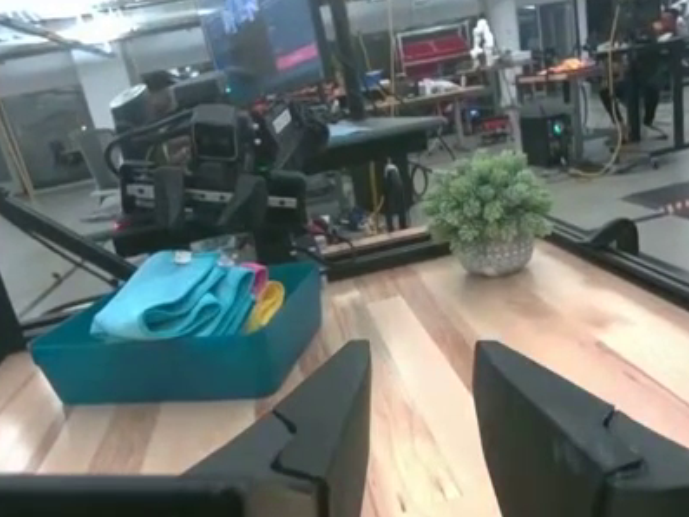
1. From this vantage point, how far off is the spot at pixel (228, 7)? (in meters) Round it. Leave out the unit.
1.30
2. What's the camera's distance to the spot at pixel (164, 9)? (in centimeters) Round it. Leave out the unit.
467
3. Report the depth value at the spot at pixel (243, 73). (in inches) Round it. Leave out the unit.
52
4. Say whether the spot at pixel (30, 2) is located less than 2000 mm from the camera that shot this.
No
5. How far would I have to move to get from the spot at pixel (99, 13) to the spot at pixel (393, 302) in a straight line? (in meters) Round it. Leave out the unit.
4.81
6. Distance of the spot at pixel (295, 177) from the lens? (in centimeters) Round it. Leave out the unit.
59
